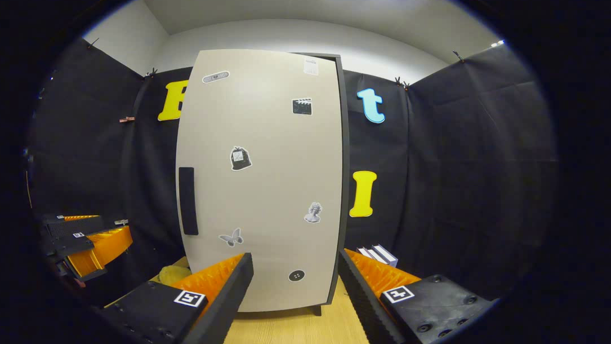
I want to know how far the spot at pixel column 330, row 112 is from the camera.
Looks like 38 cm.
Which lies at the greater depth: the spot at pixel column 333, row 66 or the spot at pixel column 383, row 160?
The spot at pixel column 383, row 160, by depth.
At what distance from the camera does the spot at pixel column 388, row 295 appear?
It's 6 cm away.
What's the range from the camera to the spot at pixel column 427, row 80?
76 cm, roughly.
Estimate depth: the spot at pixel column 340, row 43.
About 99 cm.
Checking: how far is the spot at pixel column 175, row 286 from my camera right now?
Its depth is about 7 cm.
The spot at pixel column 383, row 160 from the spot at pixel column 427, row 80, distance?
~63 cm
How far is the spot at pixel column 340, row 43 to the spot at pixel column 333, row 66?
Roughly 99 cm.
